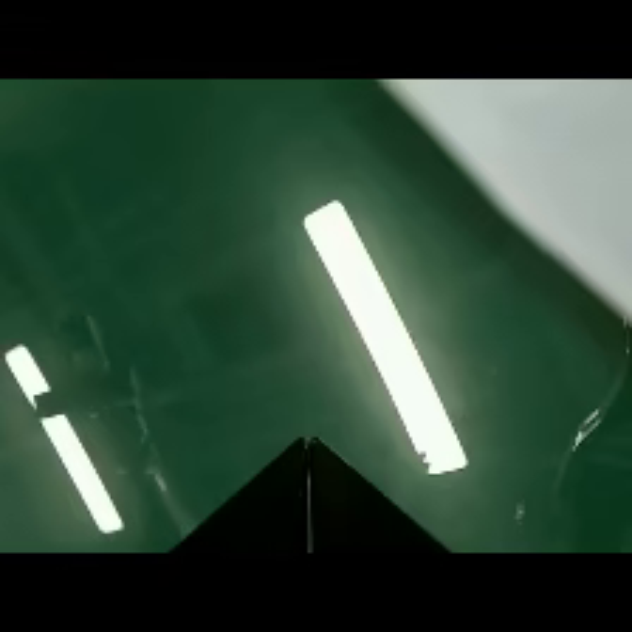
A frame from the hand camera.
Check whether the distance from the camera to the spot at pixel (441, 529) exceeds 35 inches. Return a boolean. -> false
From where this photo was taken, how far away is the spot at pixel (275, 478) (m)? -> approximately 0.139 meters
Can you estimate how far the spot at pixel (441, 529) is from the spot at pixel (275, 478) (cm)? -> approximately 24.4 centimeters
